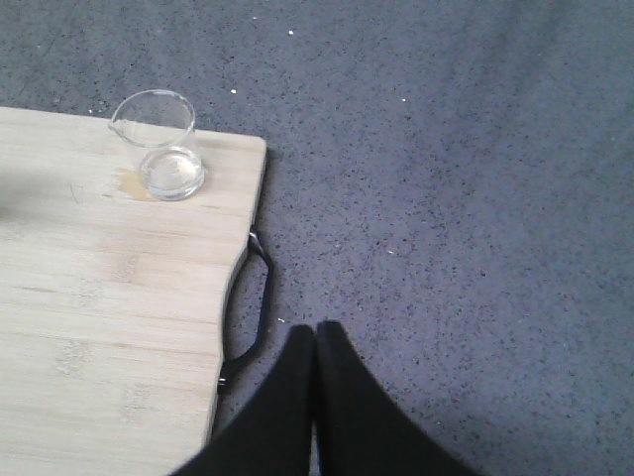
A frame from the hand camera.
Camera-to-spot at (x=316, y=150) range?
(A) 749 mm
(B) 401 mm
B

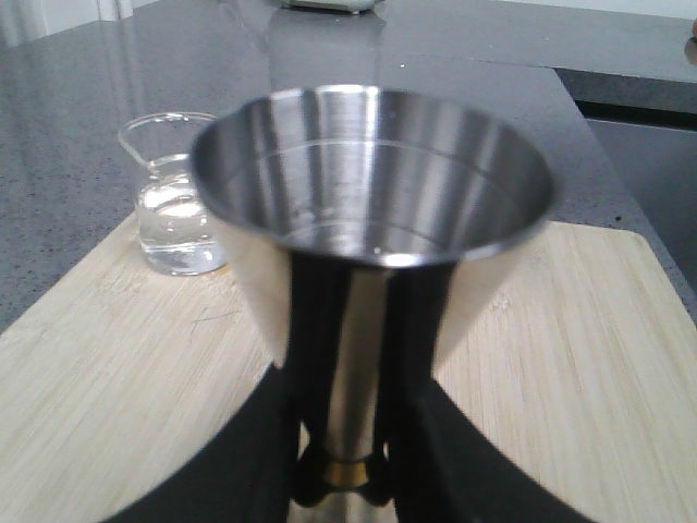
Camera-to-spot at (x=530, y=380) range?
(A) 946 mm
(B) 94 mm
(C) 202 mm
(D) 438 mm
C

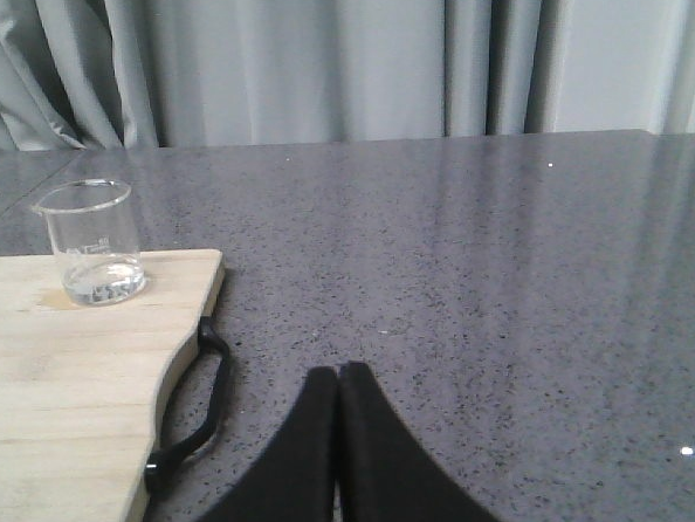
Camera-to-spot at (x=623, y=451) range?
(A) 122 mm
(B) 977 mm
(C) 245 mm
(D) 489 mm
C

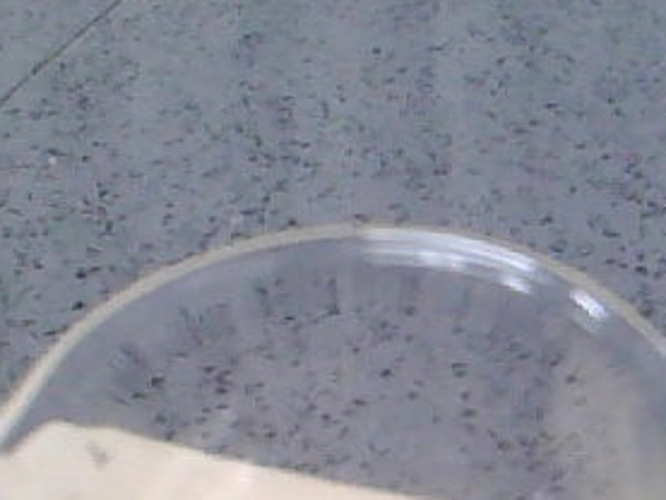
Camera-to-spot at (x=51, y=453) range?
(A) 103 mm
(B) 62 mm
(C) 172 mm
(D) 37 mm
A

